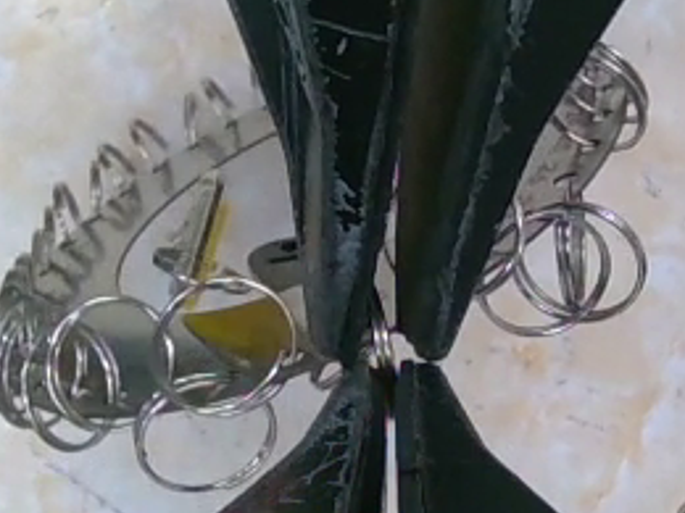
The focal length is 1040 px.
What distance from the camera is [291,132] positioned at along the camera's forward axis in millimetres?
140

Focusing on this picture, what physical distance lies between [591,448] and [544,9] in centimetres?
28.2

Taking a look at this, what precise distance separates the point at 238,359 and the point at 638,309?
0.140 m

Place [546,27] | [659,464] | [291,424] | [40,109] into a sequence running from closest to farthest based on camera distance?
[546,27] < [40,109] < [291,424] < [659,464]

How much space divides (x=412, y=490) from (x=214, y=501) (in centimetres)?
24.9

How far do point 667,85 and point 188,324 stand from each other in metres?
0.176

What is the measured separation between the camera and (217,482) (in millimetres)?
331

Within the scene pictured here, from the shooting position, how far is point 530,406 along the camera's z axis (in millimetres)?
352

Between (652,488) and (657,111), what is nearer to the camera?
(657,111)

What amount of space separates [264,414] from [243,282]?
4.5 cm

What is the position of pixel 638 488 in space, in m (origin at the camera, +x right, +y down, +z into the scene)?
(0.108, 0.084, 0.370)

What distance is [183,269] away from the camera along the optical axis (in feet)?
1.027

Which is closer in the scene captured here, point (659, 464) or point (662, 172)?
point (662, 172)

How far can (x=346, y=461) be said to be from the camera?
0.335 feet

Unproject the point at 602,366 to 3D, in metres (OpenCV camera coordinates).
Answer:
(0.091, 0.039, 0.356)

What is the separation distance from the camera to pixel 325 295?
5.29 inches

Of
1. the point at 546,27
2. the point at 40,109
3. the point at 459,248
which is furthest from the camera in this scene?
the point at 40,109

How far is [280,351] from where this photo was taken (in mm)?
322

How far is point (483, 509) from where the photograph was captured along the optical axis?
0.089 meters

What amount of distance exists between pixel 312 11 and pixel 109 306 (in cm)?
22.1

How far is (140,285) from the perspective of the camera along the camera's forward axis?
0.312 metres

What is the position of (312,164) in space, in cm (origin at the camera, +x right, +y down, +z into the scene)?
(-0.3, -1.1, 12.3)
